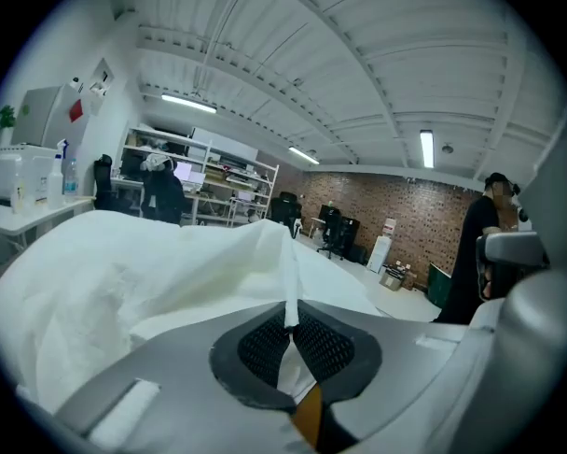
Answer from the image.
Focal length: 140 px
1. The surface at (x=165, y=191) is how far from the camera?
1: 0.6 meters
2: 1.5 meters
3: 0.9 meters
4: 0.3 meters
2
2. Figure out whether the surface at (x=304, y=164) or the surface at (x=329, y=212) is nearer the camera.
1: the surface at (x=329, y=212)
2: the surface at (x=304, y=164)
1
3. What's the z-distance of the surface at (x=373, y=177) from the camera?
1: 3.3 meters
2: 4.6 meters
1
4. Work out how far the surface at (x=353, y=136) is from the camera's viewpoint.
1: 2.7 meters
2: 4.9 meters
1
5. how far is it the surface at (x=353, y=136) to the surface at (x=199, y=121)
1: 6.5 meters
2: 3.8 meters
2
